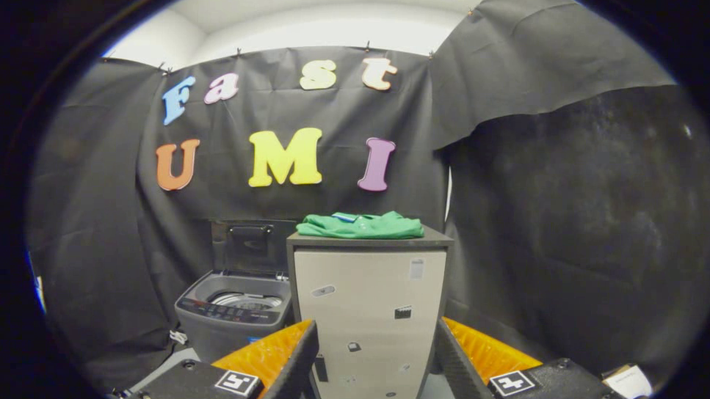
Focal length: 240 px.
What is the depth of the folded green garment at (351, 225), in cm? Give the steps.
Actual span ≈ 31.8 cm
Edges: (296, 225), (422, 225)
Span in the image = 422 - 296 = 126 px
Depth = focal length * actual span / span in the image = 240 * 31.8 / 126 = 60.6 cm
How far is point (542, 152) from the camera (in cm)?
53.5
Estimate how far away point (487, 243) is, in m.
0.87
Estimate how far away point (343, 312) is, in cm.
54.9
